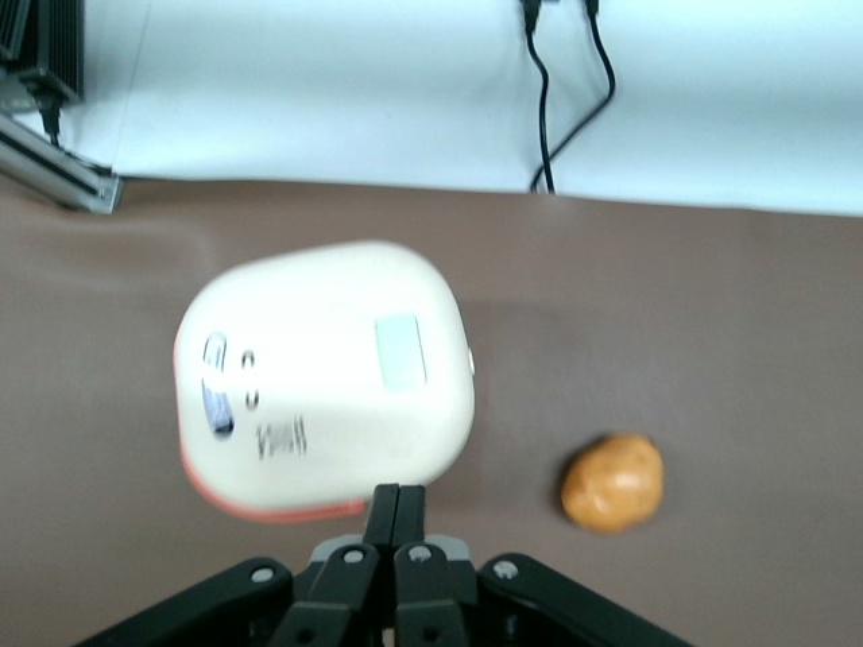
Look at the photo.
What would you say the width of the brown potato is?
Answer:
approx. 79 millimeters
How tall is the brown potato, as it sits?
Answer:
approx. 49 millimeters
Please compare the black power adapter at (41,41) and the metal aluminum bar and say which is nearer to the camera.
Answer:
the metal aluminum bar
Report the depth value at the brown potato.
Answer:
approx. 422 millimeters
